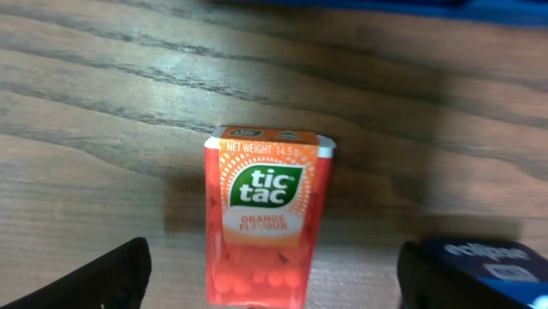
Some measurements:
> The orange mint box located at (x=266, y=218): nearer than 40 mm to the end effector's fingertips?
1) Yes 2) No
1)
